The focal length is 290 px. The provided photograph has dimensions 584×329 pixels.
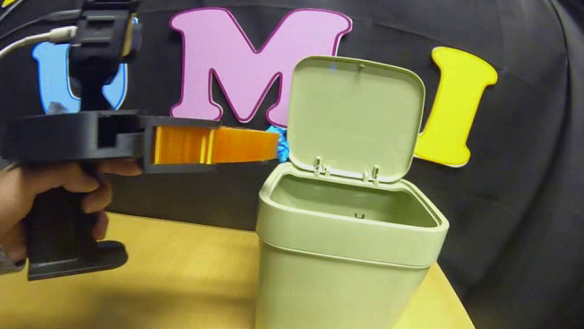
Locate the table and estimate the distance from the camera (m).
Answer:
(183,292), 0.442 m

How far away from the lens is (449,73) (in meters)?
0.50

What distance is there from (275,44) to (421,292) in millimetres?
644

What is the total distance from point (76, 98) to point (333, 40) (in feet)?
1.87

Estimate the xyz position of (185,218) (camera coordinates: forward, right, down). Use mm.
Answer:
(711, -281, 155)

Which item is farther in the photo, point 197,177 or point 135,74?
point 197,177

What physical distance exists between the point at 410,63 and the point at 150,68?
0.53 meters

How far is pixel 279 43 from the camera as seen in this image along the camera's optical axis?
0.51 meters

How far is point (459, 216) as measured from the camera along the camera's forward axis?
0.62 m

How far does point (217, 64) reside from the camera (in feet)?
1.75

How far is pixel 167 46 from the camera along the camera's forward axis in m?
0.52

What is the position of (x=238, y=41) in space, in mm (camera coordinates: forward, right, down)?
(514, -93, -281)

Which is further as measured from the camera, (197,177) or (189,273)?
(197,177)

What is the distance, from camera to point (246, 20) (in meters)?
0.50

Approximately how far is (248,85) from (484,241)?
73.5 centimetres

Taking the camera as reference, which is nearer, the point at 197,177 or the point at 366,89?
the point at 366,89

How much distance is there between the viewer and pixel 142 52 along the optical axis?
51.8 cm

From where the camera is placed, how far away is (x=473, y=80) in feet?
1.63
